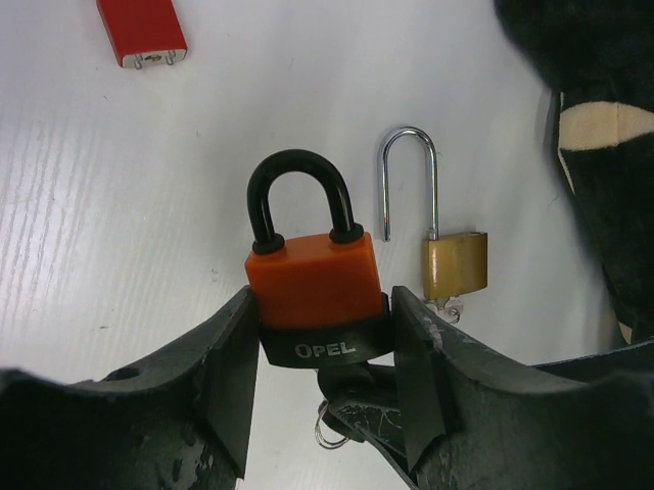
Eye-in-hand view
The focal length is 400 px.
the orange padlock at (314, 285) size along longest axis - 2.8in
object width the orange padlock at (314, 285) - 1.6in
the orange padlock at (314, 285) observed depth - 4.9in
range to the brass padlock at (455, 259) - 11.7in
